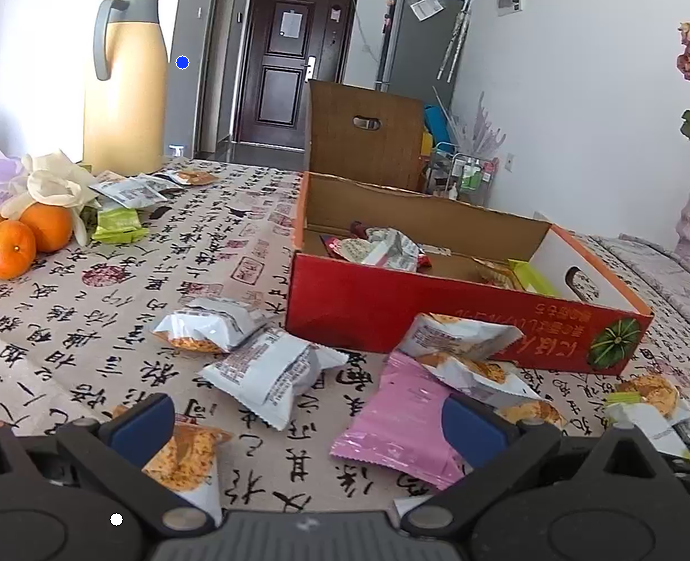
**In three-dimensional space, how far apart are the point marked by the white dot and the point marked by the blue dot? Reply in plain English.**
Straight-line distance, the point marked by the white dot to the point marked by the blue dot: 315.8 cm.

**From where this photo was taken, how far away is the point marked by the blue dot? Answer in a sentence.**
The depth at the point marked by the blue dot is 254.0 cm.

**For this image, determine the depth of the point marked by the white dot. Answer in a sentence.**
The distance from the camera to the point marked by the white dot is 5.0 cm.

